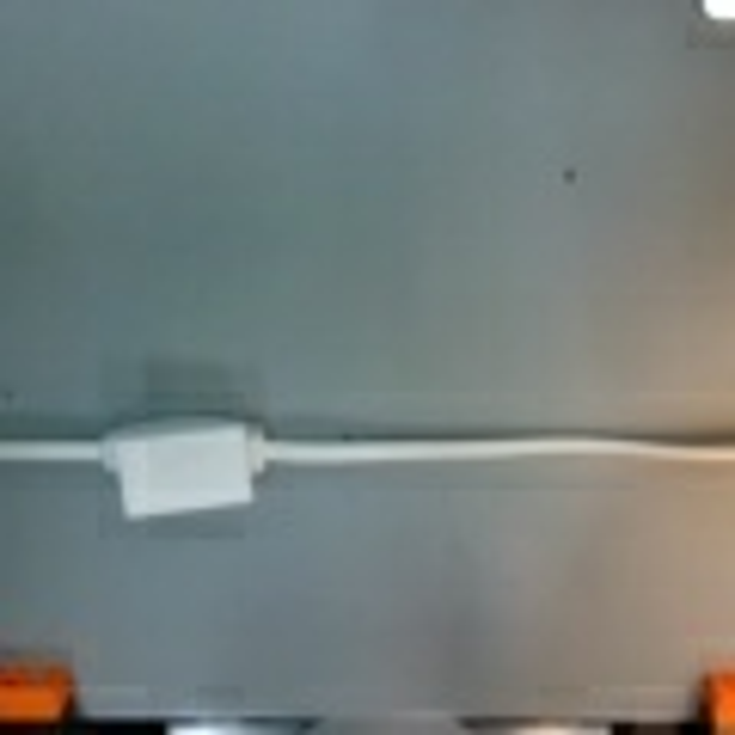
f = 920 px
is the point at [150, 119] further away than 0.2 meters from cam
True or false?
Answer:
True.
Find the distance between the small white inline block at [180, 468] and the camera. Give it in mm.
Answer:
I'd say 322 millimeters.
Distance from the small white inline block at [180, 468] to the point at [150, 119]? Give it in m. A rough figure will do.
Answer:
About 0.12 meters.
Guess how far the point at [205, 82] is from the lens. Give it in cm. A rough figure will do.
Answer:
It's 30 centimeters away.
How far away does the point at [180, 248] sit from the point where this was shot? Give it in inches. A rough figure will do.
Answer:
About 13 inches from the camera.
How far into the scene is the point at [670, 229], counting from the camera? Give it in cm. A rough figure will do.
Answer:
The camera is 32 centimeters from the point at [670, 229].
